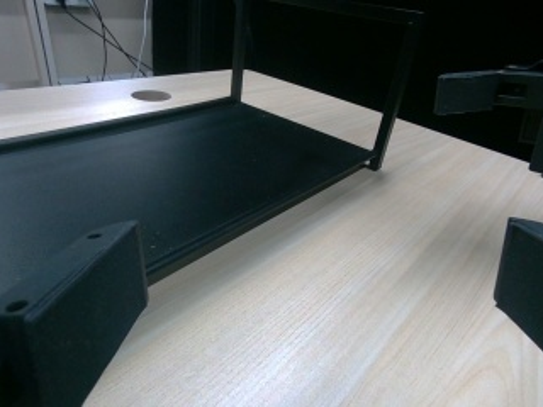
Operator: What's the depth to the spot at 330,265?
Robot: Its depth is about 18.2 centimeters.
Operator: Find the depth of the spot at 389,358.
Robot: 13.7 centimeters, roughly.
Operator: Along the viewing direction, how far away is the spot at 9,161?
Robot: Roughly 22.7 centimeters.
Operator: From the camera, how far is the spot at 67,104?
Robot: Depth: 35.1 centimeters.
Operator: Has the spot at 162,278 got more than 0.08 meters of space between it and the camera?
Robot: Yes.
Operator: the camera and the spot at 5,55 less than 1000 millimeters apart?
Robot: No.
